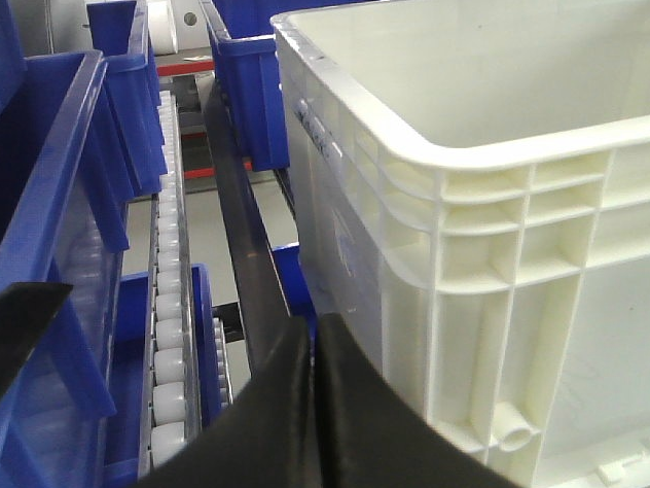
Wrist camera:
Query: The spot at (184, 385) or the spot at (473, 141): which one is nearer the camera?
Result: the spot at (184, 385)
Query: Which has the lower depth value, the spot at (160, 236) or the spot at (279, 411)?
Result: the spot at (279, 411)
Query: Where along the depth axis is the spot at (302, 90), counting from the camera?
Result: 29.6 cm
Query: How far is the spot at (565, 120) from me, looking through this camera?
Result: 48.6 cm
